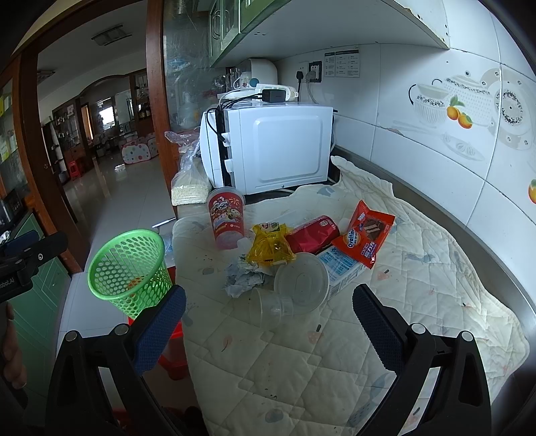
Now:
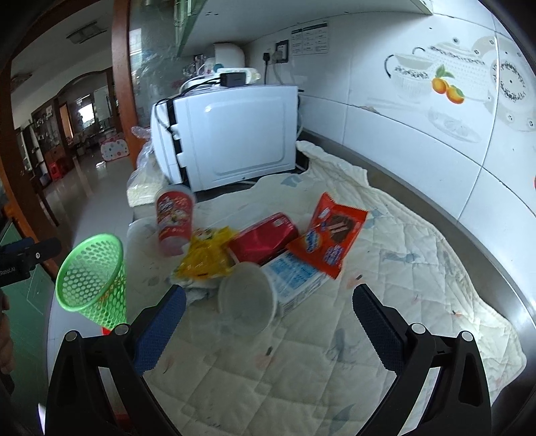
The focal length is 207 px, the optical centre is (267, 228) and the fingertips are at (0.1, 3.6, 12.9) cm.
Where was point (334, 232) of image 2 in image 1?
[369, 232]
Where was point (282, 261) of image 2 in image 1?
[328, 254]
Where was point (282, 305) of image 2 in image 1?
[331, 288]
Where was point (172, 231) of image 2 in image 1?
[230, 226]
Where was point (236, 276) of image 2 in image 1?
[292, 264]
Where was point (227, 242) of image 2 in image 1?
[284, 237]
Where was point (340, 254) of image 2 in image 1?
[374, 249]
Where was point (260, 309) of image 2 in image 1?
[313, 292]
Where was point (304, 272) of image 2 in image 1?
[346, 263]
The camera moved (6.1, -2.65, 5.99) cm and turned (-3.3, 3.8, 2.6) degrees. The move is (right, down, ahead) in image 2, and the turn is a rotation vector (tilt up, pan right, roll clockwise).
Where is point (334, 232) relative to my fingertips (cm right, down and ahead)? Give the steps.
In image 1: (369, 232)
Lens distortion: too large to triangulate
Estimated depth: about 28.0 cm
Right of the camera: about 9.3 cm
Down from the camera: about 0.6 cm
Offset = (right, down, depth) - fingertips = (9.3, 0.6, 28.0) - (0.1, 3.6, 12.9) = (9.2, -3.0, 15.1) cm
Between the fingers? no
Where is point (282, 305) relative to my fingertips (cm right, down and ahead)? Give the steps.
In image 1: (331, 288)
Lens distortion: too large to triangulate
Estimated depth: about 24.0 cm
Right of the camera: about 1.8 cm
Down from the camera: about 9.4 cm
Offset = (right, down, depth) - fingertips = (1.8, 9.4, 24.0) - (0.1, 3.6, 12.9) = (1.7, 5.8, 11.1) cm
Between the fingers? no
